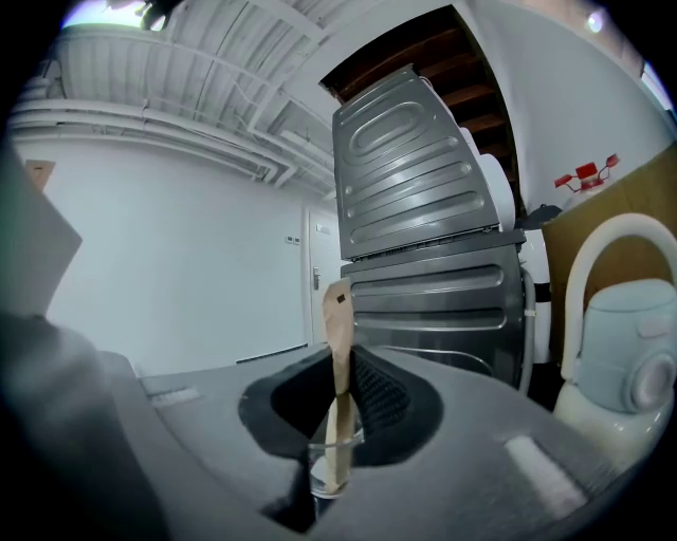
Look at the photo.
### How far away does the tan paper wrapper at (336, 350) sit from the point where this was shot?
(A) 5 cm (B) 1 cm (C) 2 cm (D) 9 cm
(D) 9 cm

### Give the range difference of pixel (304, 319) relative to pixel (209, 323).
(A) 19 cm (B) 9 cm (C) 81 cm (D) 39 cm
(C) 81 cm

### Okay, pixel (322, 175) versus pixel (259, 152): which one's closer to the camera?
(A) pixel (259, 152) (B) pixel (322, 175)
(A) pixel (259, 152)

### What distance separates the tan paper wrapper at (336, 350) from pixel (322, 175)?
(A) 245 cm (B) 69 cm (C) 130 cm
(A) 245 cm

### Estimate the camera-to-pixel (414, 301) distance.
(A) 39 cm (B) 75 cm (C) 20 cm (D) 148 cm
(A) 39 cm

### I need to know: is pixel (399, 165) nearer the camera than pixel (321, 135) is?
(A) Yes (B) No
(A) Yes

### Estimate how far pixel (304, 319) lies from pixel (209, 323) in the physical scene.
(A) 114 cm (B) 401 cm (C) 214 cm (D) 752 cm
(A) 114 cm

